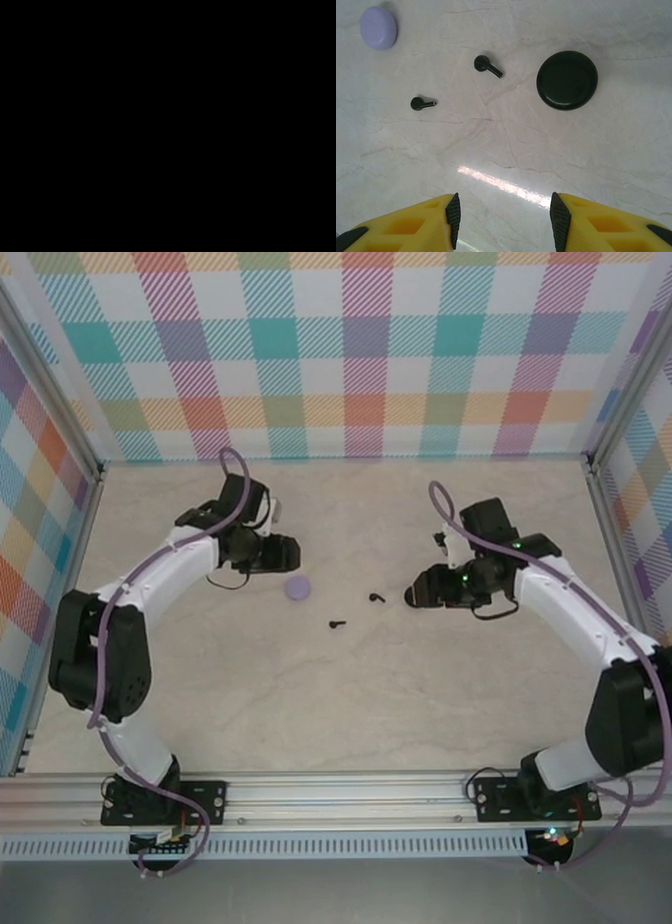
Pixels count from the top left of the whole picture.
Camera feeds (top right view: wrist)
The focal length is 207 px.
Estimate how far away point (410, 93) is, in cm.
25.9
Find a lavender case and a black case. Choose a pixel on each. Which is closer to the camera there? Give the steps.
Lavender case: pixel (378, 27), depth ≈ 24.1 cm
Black case: pixel (567, 80), depth ≈ 16.6 cm
Compare the depths: 16.6 < 24.1
Answer: black case
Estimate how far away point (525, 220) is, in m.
0.218
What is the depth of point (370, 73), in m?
0.284
